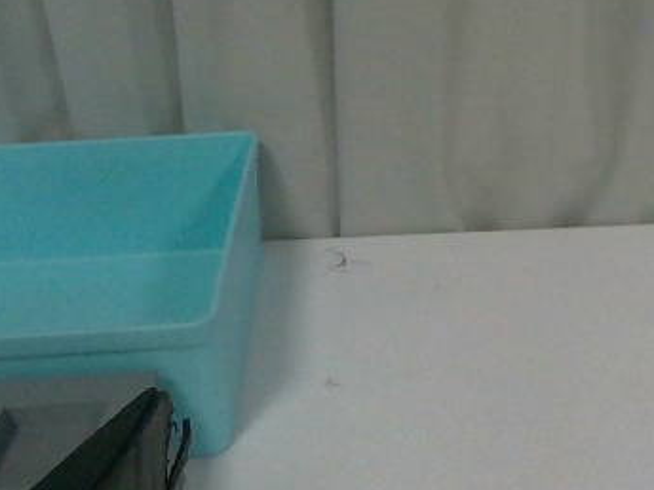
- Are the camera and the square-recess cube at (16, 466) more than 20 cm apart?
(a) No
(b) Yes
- (b) Yes
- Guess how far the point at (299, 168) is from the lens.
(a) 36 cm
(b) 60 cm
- (b) 60 cm
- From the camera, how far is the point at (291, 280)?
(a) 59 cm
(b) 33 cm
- (a) 59 cm
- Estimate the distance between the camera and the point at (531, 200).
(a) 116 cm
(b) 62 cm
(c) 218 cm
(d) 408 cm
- (b) 62 cm
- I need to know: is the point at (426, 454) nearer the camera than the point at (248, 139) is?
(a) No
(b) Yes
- (b) Yes
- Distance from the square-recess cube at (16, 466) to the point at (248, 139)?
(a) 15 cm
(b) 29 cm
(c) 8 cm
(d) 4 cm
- (b) 29 cm
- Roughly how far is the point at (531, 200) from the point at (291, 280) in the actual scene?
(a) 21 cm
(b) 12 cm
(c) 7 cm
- (a) 21 cm
